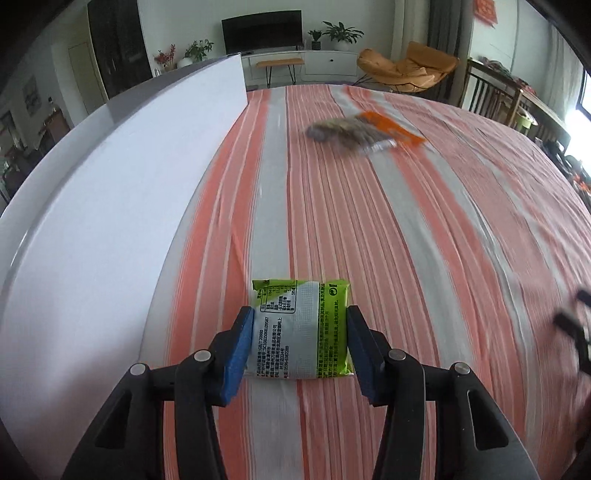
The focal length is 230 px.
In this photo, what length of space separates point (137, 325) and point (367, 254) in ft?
0.544

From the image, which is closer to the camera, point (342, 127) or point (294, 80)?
point (342, 127)

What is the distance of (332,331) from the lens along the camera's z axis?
106mm

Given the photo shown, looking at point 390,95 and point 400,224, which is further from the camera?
point 390,95

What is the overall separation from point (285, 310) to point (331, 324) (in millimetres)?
24

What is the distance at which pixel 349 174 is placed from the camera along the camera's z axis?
0.648 ft

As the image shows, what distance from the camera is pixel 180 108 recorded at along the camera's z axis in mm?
146

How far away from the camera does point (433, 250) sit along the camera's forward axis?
147 millimetres

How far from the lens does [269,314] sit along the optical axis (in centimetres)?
11.4

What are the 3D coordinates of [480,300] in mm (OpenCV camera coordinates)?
(130, 33, 122)

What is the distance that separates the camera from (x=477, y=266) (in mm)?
137

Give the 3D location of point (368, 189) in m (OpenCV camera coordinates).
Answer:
(0.060, -0.056, 0.185)

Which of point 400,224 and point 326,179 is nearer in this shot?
point 400,224

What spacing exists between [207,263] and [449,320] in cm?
17.1

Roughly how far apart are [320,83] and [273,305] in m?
2.701

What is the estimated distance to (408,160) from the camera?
8.32 inches

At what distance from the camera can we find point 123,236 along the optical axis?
0.357 ft

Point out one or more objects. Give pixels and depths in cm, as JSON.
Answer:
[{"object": "orange snack bag", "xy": [364, 134], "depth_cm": 21.7}, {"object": "green snack pack", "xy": [301, 329], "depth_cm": 10.8}, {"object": "striped bench", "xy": [406, 236], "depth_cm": 15.6}]
